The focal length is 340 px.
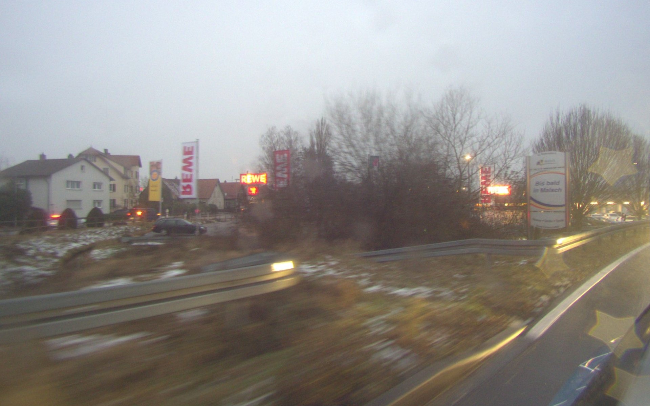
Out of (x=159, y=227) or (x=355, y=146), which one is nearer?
(x=355, y=146)

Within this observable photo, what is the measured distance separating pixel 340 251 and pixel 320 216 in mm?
1609

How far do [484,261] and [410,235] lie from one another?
3063 mm

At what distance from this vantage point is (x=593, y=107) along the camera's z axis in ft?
67.3

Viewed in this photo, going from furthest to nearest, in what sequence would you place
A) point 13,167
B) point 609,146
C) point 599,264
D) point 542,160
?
point 13,167
point 609,146
point 542,160
point 599,264

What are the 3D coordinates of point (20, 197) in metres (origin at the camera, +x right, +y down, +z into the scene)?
(-35.09, -0.20, 39.23)

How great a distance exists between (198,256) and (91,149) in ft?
228

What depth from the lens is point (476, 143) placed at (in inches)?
593

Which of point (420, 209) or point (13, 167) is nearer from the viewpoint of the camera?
point (420, 209)

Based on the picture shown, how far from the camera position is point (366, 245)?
11287 millimetres

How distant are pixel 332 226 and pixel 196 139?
15345 millimetres

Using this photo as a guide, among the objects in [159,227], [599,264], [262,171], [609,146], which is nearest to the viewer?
[599,264]

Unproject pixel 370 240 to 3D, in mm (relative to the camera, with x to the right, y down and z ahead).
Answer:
(1829, 1442, 12239)

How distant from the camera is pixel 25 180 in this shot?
158 ft

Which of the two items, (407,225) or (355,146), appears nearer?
(407,225)

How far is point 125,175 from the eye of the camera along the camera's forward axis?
2715 inches

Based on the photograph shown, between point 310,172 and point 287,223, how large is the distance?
7.56 ft

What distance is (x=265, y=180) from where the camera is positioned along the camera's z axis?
14227 millimetres

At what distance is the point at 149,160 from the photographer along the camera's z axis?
115ft

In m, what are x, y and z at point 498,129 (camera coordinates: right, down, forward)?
(9.34, -3.50, 17.64)

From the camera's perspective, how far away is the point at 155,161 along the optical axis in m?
34.8

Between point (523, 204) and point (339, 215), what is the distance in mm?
6894

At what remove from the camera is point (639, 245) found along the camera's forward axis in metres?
11.7
